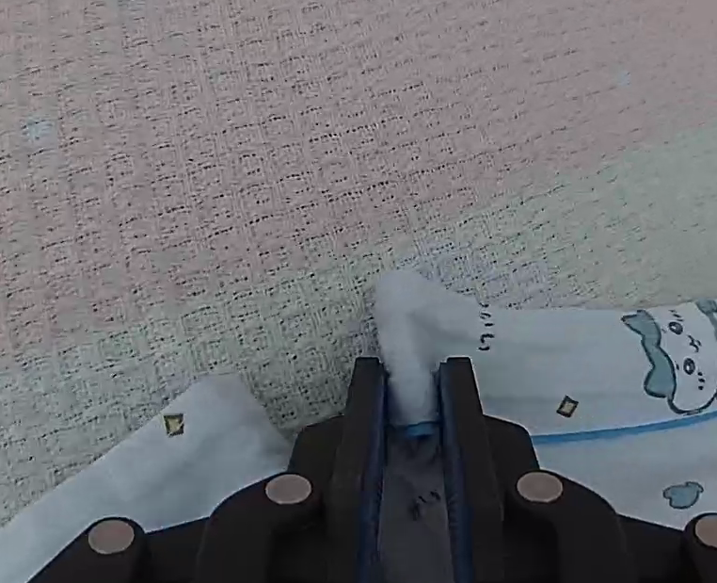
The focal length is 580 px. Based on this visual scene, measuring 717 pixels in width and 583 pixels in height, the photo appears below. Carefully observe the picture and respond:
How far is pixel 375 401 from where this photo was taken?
0.319ft

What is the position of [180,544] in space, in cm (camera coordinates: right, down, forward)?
(-2.4, 3.4, 7.1)

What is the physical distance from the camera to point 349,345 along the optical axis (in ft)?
0.43

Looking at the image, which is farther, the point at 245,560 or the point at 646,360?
the point at 646,360

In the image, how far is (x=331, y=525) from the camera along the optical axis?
7.1cm

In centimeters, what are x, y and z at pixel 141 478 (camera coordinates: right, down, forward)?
(-4.1, 3.6, 10.1)

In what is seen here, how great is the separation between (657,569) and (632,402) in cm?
7.6

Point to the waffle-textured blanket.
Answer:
[232, 73]

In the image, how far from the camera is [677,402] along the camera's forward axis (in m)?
0.13

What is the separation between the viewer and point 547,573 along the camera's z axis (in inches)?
2.45

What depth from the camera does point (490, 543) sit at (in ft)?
0.22

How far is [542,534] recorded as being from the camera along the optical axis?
6.7 cm

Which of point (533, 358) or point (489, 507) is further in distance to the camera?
point (533, 358)

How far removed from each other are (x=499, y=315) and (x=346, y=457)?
0.06m

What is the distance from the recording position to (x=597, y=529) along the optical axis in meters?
0.06

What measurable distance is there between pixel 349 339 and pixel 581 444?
6.0 cm

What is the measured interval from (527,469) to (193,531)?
0.05m
